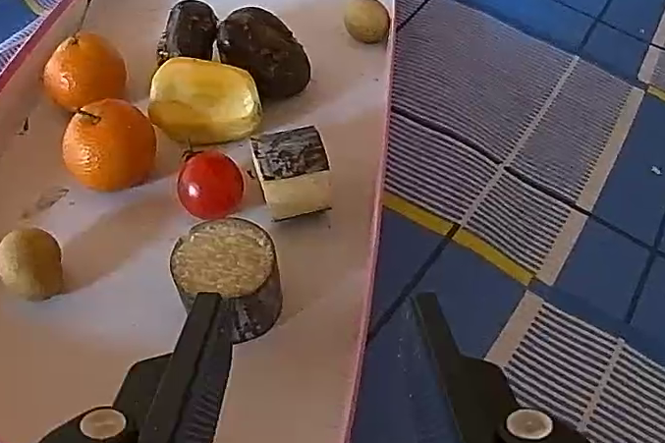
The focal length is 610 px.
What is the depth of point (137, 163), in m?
0.238
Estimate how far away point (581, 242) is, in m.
0.230
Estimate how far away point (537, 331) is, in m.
0.202
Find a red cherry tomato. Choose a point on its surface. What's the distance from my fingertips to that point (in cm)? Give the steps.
Where the fingertips would meet: at (319, 314), depth: about 12.9 cm
Red cherry tomato: at (209, 187), depth: about 22.6 cm
Forward = object depth - fingertip depth = 22.6 - 12.9 = 9.7 cm
Right of the fingertips: about -4.1 cm
Down from the fingertips: about -2.2 cm
Straight-line distance = sqrt(forward^2 + right^2 + down^2) = sqrt(9.7^2 + (-4.1)^2 + (-2.2)^2) = 10.8 cm
